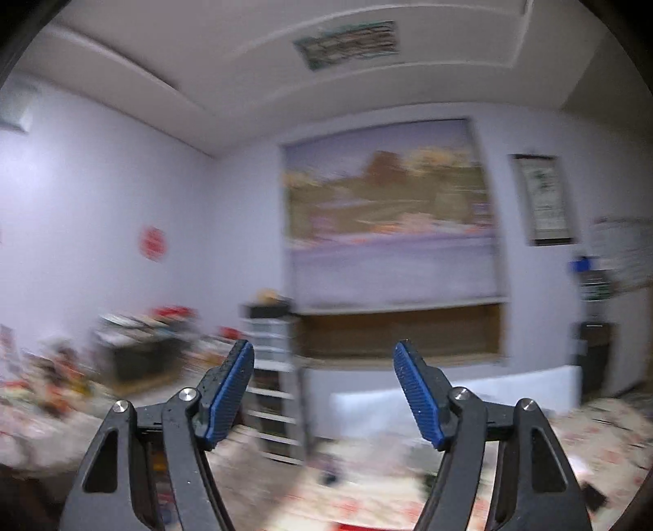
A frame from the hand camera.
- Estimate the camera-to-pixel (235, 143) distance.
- ~208 cm
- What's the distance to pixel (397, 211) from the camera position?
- ~160 cm
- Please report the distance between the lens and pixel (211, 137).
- ~191 cm
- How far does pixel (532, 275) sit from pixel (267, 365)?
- ~193 cm
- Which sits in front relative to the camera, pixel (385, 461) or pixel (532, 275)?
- pixel (385, 461)
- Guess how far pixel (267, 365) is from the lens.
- ~159 cm
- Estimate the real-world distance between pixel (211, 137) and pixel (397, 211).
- ~180 cm
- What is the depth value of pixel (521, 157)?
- ~129 cm
